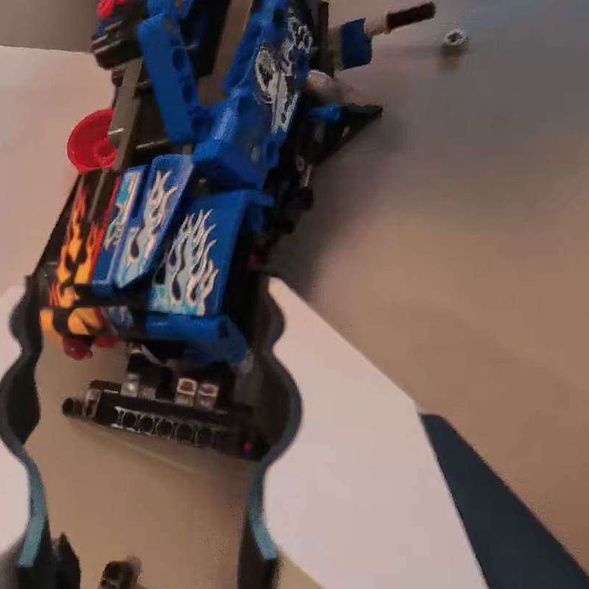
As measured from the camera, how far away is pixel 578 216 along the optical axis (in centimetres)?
22.2

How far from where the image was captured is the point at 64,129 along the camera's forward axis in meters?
0.262

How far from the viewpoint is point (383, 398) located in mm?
100

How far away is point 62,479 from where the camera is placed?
20.0 cm

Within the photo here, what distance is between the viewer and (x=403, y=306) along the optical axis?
21.5 cm

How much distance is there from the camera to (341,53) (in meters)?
0.225

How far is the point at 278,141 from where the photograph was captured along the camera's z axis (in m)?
0.172

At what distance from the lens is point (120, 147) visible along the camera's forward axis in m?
0.168

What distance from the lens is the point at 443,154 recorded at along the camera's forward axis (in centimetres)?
23.8
